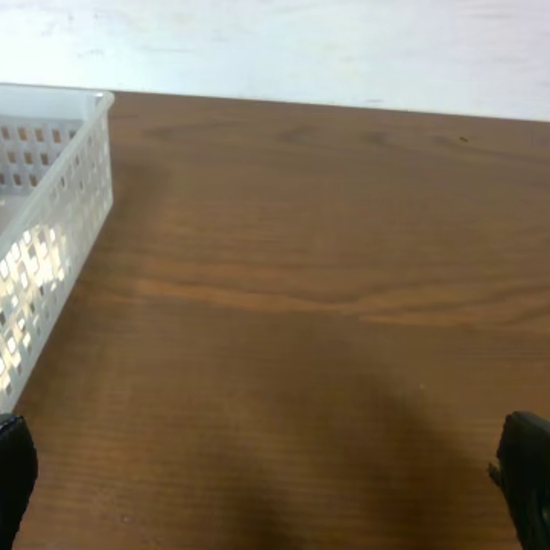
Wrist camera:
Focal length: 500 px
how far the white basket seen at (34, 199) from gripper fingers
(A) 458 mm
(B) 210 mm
B
